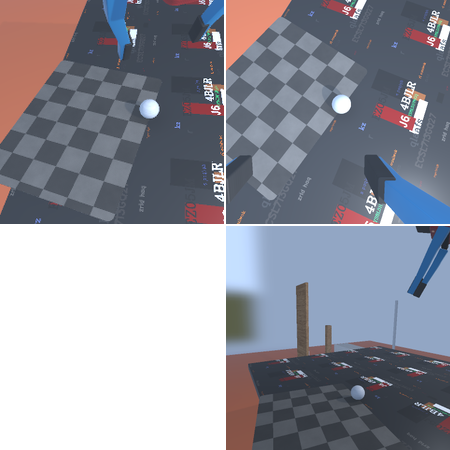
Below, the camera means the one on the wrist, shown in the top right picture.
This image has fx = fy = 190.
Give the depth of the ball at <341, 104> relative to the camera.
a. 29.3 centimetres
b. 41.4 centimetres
b.
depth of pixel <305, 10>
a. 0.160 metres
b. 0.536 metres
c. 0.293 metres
b.
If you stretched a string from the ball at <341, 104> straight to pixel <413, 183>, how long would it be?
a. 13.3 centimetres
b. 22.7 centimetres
b.
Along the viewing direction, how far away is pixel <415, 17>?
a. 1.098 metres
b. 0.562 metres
b.
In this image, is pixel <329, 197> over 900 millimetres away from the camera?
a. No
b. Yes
a.
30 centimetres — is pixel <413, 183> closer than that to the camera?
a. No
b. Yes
a.
